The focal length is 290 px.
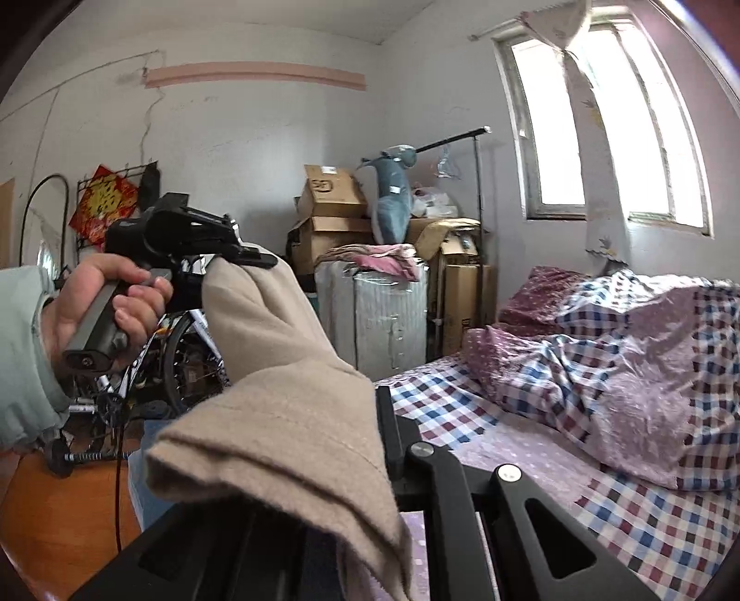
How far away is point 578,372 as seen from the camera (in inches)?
19.09

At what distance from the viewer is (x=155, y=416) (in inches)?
39.83

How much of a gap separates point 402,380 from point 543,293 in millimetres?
605

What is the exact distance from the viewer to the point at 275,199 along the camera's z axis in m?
1.610

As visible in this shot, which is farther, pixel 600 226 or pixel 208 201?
pixel 208 201

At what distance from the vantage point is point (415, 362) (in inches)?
50.19

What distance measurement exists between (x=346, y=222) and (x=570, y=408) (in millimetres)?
1285

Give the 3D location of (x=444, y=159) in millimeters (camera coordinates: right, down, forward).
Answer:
(401, -822, 1239)

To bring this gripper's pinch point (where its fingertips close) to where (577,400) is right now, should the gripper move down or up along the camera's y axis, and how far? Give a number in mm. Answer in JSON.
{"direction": "down", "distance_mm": 121}

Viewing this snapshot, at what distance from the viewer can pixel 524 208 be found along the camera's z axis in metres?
1.148

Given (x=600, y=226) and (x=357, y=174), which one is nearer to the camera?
(x=600, y=226)

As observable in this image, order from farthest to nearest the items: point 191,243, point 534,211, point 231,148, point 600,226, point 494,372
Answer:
point 231,148
point 534,211
point 600,226
point 494,372
point 191,243

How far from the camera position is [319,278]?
1.219 m

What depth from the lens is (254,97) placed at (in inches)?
54.01

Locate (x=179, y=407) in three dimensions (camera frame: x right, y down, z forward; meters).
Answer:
(-0.746, 0.346, 0.934)

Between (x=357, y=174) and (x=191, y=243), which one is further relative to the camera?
(x=357, y=174)

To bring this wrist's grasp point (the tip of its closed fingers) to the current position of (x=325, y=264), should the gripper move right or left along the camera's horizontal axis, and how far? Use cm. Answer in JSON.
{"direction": "left", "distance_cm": 16.7}

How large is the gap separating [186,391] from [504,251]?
1.726m

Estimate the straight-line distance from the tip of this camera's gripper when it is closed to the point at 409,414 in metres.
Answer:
0.479

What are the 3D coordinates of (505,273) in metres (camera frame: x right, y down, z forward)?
(0.711, -0.243, 1.311)

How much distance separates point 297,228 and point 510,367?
1296mm

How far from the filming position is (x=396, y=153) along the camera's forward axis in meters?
1.322

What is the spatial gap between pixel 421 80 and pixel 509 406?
79.04 inches

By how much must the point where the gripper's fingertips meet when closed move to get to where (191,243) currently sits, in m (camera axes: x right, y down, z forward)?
(-0.151, -0.103, 0.077)

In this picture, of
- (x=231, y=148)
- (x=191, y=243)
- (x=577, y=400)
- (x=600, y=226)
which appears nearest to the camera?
(x=191, y=243)

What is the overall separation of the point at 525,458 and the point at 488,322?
105.7cm

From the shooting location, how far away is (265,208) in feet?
5.209
